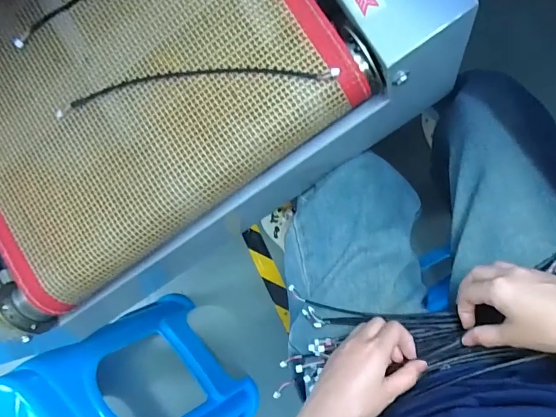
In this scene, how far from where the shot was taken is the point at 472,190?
0.439 metres

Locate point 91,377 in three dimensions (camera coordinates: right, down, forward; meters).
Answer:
(-0.303, 0.279, 0.696)

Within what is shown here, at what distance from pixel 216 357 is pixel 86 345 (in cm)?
27.6

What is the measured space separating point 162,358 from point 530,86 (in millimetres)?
1017

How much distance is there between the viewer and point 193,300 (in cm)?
105.0

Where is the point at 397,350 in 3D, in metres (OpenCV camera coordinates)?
(0.113, 0.135, 0.372)

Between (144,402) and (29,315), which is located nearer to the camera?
(29,315)

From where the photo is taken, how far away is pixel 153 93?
427 millimetres

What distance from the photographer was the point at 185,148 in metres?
0.409

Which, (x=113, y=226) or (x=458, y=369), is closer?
(x=458, y=369)

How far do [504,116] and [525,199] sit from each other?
95 mm

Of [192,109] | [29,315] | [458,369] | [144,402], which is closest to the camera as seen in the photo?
[458,369]

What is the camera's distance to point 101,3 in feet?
1.481

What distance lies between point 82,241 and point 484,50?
0.813 metres

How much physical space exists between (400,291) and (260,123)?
0.744 ft

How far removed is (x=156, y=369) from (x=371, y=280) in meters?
0.787

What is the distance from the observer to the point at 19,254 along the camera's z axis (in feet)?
1.473

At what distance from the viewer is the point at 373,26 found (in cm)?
35.5

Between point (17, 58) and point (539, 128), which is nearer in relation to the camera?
point (539, 128)

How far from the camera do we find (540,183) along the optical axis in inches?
15.48

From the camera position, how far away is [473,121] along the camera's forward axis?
44.9 cm

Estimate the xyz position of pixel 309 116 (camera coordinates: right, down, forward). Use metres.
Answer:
(0.029, -0.082, 0.386)

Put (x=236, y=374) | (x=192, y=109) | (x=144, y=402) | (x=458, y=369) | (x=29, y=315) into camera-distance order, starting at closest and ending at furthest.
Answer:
(x=458, y=369), (x=192, y=109), (x=29, y=315), (x=236, y=374), (x=144, y=402)
